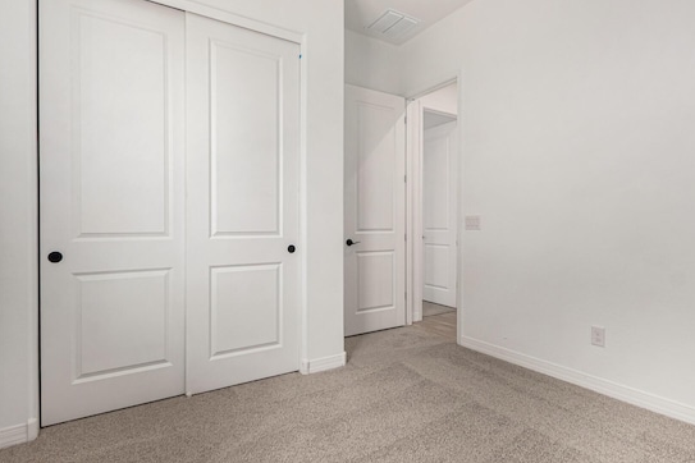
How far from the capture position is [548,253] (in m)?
2.52

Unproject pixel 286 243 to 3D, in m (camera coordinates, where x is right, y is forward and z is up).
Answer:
(-0.42, 2.56, -0.08)

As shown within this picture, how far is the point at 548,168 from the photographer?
2515 mm

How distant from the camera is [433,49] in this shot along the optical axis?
344 cm

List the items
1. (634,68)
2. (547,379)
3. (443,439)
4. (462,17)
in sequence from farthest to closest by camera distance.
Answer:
(462,17), (547,379), (634,68), (443,439)

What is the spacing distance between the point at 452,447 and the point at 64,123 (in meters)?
2.51

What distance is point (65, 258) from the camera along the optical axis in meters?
1.96

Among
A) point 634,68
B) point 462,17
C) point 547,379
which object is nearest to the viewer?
point 634,68

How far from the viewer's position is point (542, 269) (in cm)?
256

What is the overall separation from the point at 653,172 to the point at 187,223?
271cm

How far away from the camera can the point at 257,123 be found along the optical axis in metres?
2.44

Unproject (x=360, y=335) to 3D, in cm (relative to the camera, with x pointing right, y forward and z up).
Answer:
(13, 351, -100)

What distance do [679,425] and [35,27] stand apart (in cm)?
385

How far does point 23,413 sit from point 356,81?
11.0 feet

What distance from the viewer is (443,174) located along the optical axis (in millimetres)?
5010

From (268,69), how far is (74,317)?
6.05 ft

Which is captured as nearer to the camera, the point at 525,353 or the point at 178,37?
the point at 178,37

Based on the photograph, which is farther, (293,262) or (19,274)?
(293,262)

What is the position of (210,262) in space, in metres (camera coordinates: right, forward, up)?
(-0.84, 2.31, -0.19)

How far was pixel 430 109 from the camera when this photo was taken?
13.6 ft

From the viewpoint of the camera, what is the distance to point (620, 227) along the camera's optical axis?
2131 millimetres

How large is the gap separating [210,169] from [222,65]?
66 centimetres

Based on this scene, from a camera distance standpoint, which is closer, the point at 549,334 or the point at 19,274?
the point at 19,274
